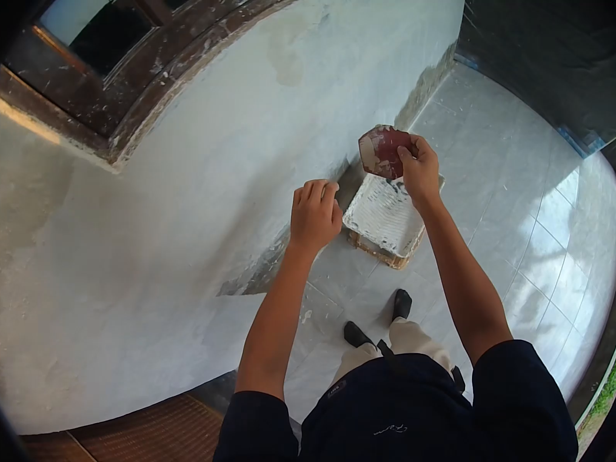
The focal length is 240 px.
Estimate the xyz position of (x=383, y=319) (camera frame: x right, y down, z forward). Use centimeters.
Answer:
(41.0, 48.5, 118.7)

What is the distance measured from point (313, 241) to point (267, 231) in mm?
373

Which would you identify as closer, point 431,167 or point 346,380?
point 431,167

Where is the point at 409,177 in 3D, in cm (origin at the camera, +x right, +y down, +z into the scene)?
(15.2, -8.1, 32.6)

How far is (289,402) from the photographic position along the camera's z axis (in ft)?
3.732

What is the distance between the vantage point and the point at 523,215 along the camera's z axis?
110.1 centimetres

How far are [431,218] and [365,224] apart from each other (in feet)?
1.800

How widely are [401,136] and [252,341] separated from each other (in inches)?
16.06

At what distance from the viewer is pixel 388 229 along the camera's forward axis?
0.845 meters

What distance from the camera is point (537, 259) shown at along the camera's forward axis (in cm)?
100.3

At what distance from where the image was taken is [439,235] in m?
0.309

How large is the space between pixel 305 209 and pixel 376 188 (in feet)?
1.868

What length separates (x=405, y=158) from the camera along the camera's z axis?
0.342 m

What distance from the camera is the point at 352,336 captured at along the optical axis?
1.195m

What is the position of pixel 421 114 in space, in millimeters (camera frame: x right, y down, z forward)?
(804, -847, 1405)

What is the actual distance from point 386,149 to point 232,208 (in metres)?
0.365

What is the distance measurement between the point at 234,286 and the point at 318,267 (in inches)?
26.76

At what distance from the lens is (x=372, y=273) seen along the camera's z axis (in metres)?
1.277

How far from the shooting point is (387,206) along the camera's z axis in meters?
0.871
